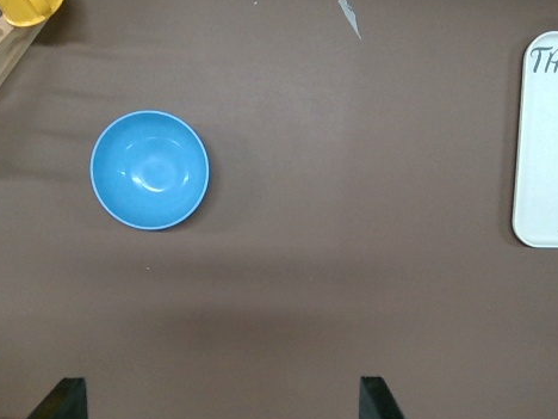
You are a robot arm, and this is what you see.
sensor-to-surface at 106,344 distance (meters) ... 0.582
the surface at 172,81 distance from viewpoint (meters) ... 0.560
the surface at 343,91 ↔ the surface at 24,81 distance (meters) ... 0.393
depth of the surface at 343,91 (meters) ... 0.573
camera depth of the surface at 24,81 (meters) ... 0.550
